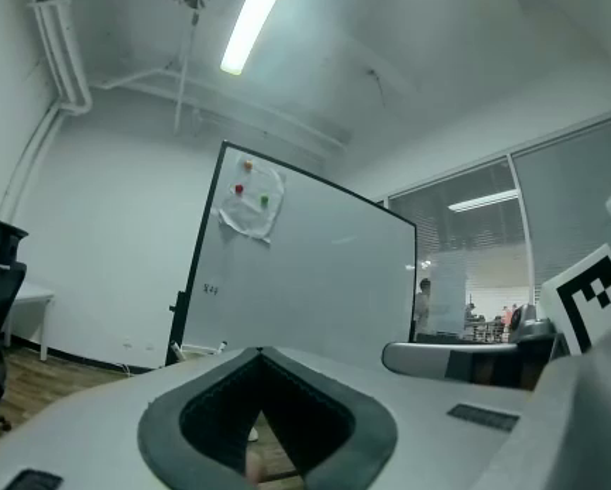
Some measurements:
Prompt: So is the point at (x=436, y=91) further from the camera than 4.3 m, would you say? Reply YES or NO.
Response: NO

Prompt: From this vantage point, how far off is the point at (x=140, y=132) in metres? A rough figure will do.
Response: 1.9 m

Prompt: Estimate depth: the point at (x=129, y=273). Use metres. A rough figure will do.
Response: 1.8 m

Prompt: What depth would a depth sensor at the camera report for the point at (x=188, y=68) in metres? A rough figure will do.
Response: 1.8 m

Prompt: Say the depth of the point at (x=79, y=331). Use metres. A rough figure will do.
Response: 1.4 m

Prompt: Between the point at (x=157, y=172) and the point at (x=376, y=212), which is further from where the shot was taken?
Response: the point at (x=157, y=172)

